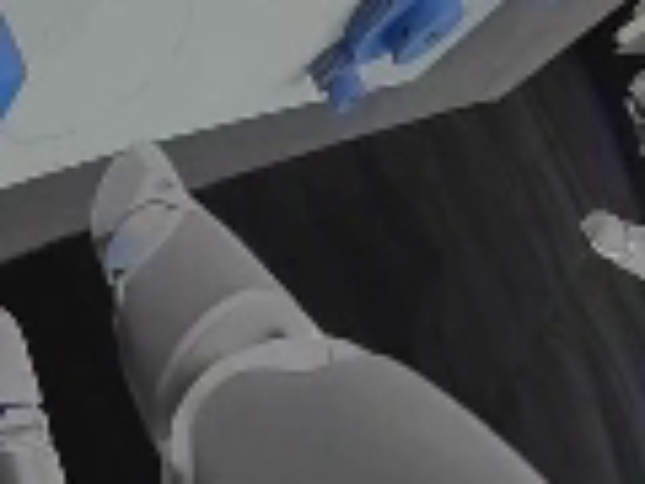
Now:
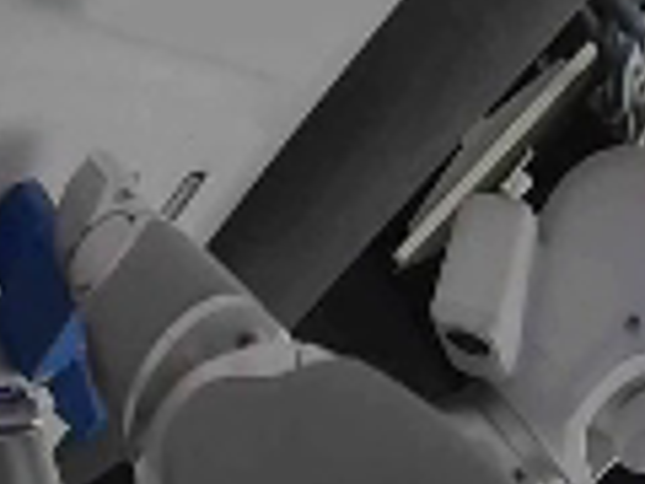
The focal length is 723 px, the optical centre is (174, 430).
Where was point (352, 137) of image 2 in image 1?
out of view
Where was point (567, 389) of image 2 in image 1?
out of view
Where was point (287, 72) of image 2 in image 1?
out of view
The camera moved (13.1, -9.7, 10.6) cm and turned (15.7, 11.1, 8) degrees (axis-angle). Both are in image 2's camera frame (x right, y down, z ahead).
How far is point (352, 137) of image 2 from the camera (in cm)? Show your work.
Same point in image 1: out of view, so can't triangulate
Depth by eye ~ 33.6 cm
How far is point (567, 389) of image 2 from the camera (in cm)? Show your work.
Same point in image 1: out of view, so can't triangulate
Depth by eye ~ 24.5 cm
